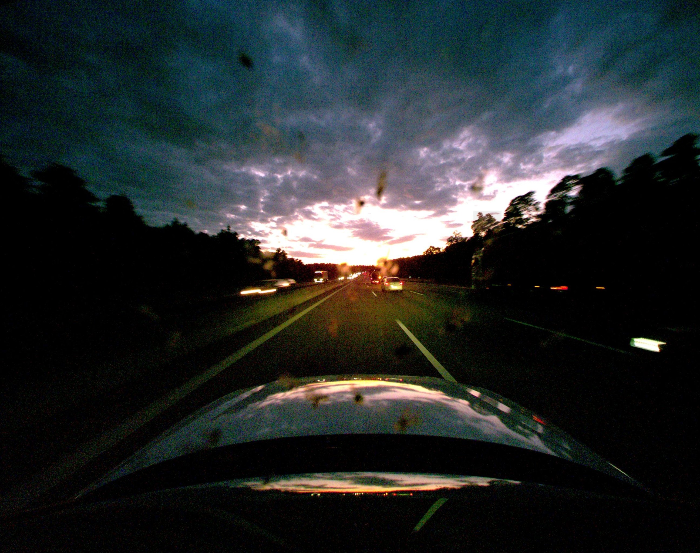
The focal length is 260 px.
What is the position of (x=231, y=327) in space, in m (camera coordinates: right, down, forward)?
(-3.38, 1.43, 7.14)

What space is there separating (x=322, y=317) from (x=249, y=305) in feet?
8.66

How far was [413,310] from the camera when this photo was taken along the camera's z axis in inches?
449

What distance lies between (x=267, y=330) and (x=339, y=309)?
4868 millimetres

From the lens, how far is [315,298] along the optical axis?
60.0 feet

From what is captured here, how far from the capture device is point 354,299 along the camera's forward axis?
17.2 m

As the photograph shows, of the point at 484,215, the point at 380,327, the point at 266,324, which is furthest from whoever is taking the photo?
the point at 484,215

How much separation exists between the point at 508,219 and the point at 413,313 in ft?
228

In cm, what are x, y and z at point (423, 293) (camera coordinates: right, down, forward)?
(562, 153, 2149)

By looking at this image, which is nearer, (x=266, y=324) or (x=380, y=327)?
(x=380, y=327)

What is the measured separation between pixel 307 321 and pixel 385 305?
5.59 metres

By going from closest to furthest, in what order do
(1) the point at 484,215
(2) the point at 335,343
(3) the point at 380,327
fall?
(2) the point at 335,343 < (3) the point at 380,327 < (1) the point at 484,215

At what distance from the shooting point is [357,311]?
442 inches

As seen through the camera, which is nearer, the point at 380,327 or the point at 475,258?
the point at 380,327

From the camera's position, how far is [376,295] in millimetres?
20888

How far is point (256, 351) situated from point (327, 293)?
18183mm

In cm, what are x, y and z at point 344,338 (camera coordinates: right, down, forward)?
(-25, 154, 641)

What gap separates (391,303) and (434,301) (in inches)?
104

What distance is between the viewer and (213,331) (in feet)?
21.0

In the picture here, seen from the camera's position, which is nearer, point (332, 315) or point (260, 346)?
point (260, 346)

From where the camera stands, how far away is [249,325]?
814 cm

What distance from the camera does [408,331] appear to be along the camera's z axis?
23.2ft

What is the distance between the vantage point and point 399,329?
7444 mm
